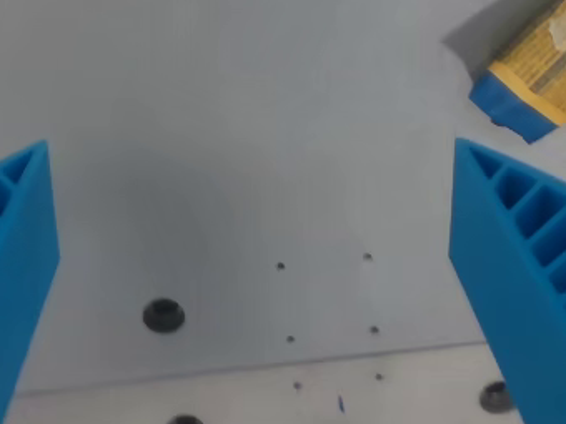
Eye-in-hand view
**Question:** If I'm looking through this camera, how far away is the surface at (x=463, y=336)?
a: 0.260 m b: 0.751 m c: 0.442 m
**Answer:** c: 0.442 m

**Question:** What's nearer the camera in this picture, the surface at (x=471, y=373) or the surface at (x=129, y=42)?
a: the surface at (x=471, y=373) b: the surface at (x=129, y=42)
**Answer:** b: the surface at (x=129, y=42)

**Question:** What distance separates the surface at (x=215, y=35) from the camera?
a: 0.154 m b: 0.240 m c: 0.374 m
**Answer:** c: 0.374 m

